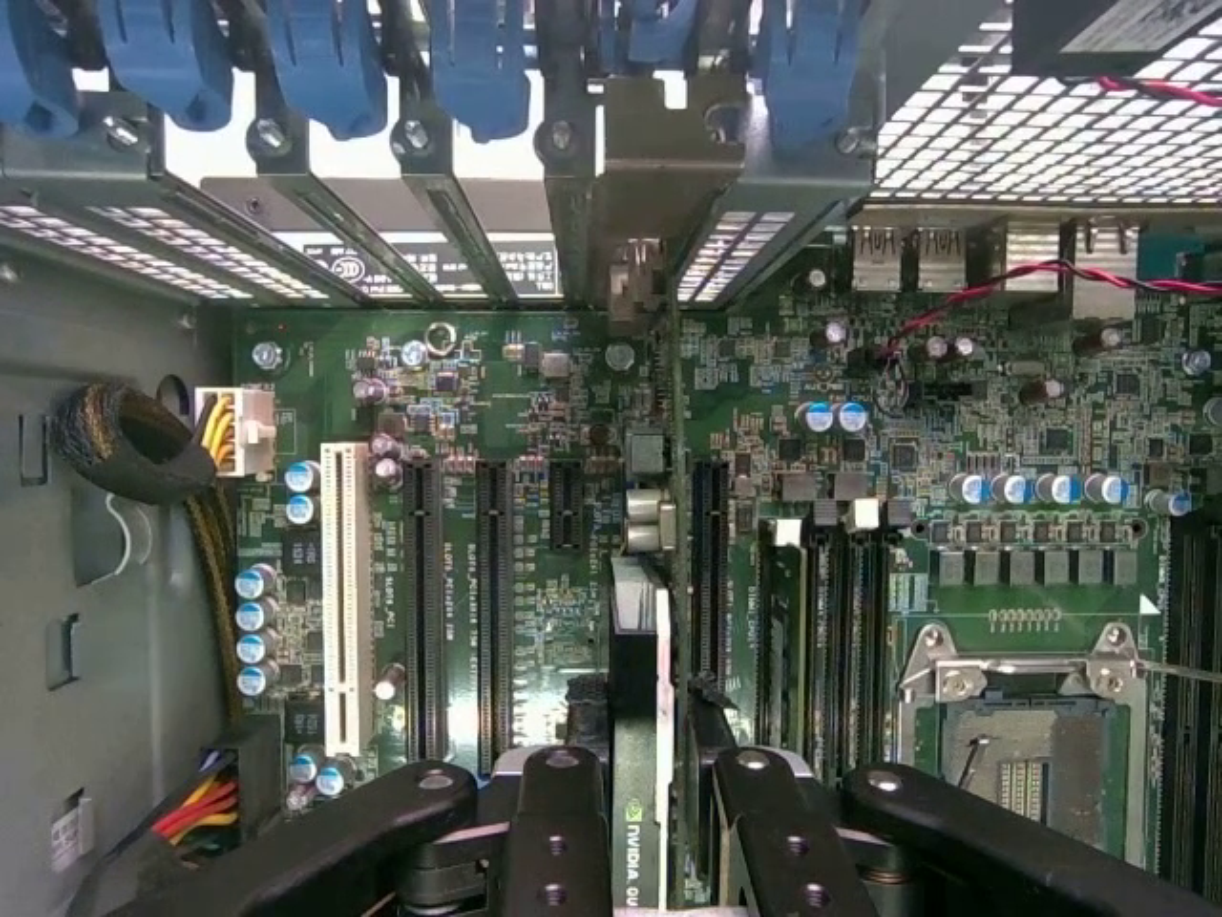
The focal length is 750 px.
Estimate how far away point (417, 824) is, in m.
0.090
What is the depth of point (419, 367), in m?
0.214
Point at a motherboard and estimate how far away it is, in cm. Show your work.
Position in the image: (905, 549)
Endpoints: (266, 606), (1171, 579)
Size in the image = sqrt((1171 - 266)^2 + (606 - 579)^2) = 905 px
Real size: about 26.6 cm
Distance from the camera = focal length * real size / size in the image = 750 * 26.6 / 905 = 22.0 cm
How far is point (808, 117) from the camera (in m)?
0.098
